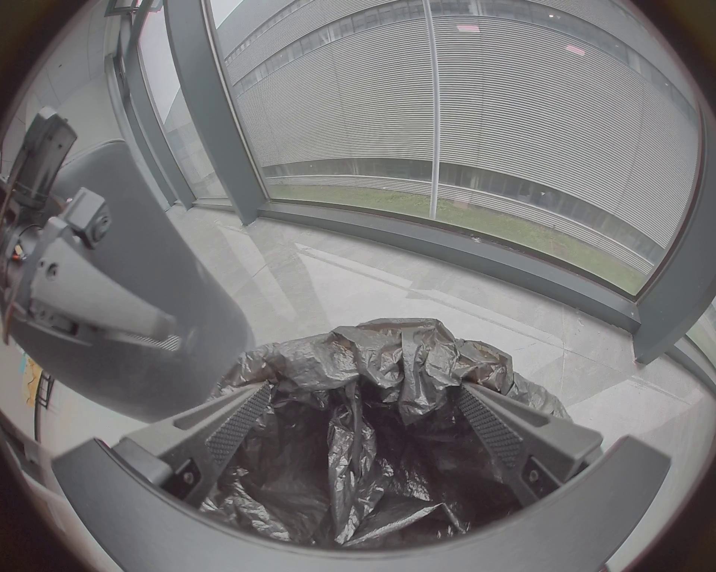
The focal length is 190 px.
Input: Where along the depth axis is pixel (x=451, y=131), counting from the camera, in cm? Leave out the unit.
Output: 30.3
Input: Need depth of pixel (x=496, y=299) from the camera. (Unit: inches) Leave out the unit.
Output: 13.4
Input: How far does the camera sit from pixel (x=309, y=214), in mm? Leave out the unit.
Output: 619
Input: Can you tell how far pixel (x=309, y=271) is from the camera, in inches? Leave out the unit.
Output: 19.2
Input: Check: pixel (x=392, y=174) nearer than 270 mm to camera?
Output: no
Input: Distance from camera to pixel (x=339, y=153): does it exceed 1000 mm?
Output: no
